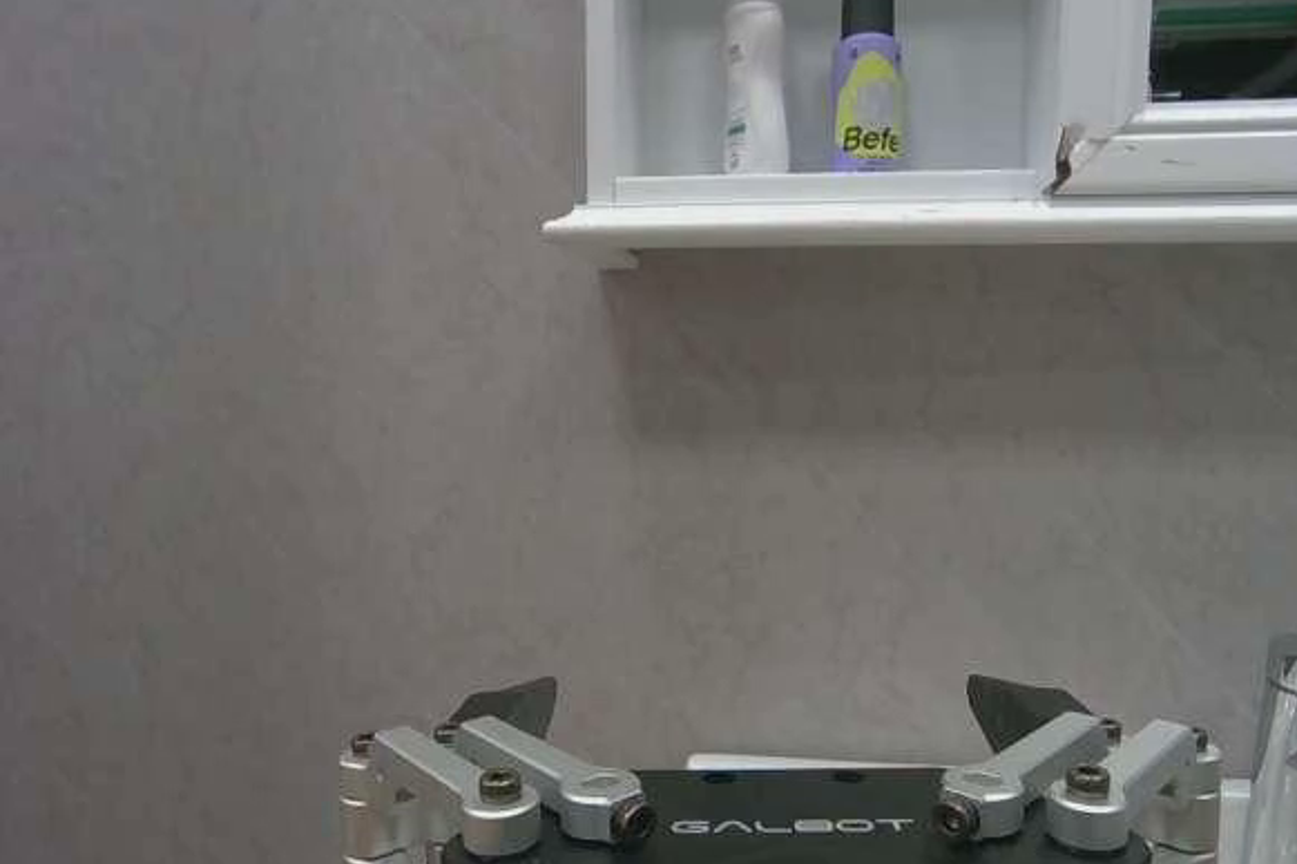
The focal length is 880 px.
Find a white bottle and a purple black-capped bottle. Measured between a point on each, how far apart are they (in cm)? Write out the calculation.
White bottle: at (755, 123), depth ≈ 56.7 cm
Purple black-capped bottle: at (871, 101), depth ≈ 55.2 cm
Offset in the image plane ≈ 7.3 cm
Depth offset = 56.7 − 55.2 = 1.5 cm
Straight-line distance = √(offset in the image plane² + depth offset²) = √(7.3² + 1.5²) = 7.5 cm
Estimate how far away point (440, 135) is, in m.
0.66
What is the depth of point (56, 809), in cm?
76.4
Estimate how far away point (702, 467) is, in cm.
65.7
